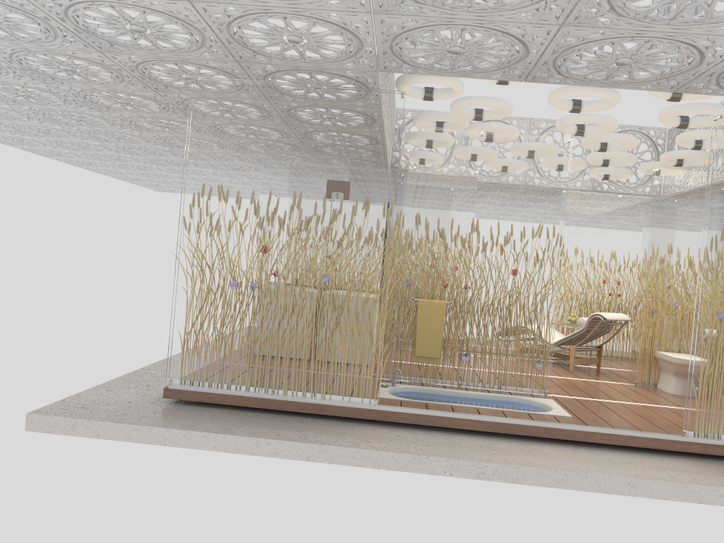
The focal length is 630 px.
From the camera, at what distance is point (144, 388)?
5.81m

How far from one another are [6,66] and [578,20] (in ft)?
17.7

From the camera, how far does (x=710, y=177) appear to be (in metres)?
5.08

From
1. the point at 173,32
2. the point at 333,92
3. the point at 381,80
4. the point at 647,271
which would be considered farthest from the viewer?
the point at 647,271

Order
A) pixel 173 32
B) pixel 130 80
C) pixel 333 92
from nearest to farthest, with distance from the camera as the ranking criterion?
pixel 173 32 < pixel 333 92 < pixel 130 80

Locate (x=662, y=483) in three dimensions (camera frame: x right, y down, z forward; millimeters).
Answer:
(2105, 1490, 4398)

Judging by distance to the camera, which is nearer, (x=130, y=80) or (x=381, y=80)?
(x=381, y=80)

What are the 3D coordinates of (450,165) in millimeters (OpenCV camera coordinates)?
(895, -1082, 6374)

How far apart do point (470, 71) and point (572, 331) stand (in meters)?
6.10

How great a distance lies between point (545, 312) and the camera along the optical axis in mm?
6330

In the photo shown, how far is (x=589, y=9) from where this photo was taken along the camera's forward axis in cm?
516

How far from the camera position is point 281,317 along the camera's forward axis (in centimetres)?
523

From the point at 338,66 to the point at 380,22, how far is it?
1101mm

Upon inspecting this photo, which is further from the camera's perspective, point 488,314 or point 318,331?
point 488,314

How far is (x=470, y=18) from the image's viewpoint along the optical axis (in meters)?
4.01

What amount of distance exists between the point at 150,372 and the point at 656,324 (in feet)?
19.1

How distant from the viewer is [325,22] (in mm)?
4295

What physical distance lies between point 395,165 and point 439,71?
84 centimetres

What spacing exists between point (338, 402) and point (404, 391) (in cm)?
109

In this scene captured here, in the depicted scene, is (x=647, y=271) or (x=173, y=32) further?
(x=647, y=271)

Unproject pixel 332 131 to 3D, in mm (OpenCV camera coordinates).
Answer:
(-243, -1162, 5190)

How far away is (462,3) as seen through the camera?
382 centimetres

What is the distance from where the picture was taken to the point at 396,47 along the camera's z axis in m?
4.67
